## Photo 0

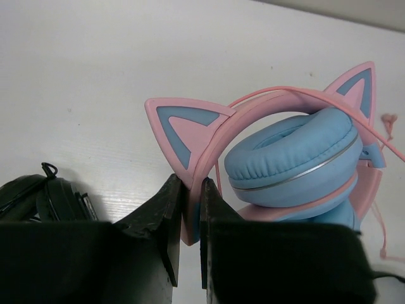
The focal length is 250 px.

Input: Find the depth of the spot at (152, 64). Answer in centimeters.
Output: approximately 42.6cm
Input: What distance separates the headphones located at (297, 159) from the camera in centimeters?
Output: approximately 13.3cm
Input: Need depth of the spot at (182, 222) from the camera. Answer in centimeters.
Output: approximately 13.2cm
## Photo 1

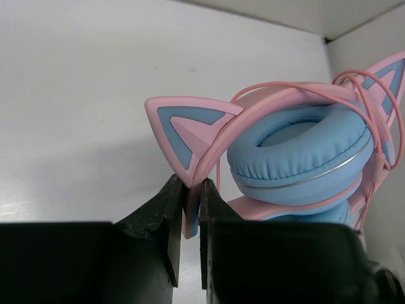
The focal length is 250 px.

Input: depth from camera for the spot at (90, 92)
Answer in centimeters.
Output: approximately 38.1cm
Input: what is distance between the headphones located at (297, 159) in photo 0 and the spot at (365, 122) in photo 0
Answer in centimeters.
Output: approximately 7.5cm
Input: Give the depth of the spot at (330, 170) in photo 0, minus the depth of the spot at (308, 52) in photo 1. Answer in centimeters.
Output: -58.6cm
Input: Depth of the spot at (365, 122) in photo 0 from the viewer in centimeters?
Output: approximately 16.9cm
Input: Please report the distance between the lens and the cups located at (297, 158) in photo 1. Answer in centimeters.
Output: approximately 13.7cm
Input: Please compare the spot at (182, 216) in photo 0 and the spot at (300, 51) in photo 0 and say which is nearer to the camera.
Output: the spot at (182, 216) in photo 0
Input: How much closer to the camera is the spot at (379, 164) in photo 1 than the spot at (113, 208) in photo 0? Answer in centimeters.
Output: 18.3cm
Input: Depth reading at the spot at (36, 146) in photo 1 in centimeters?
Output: approximately 33.5cm
